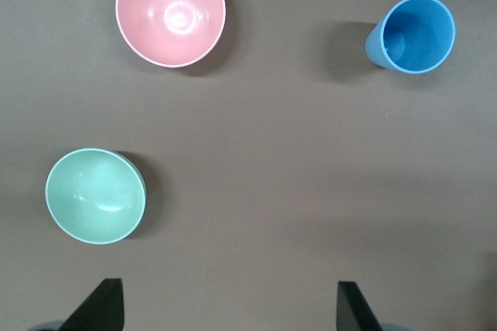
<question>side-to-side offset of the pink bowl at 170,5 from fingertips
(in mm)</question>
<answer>100 mm left</answer>
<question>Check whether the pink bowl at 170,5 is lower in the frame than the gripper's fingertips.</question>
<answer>no</answer>
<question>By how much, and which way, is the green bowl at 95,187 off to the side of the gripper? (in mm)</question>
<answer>225 mm left</answer>
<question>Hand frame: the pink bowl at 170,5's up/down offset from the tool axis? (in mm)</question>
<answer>222 mm up</answer>
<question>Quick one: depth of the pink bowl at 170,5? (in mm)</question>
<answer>around 479 mm</answer>
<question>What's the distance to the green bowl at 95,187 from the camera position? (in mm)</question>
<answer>around 536 mm</answer>
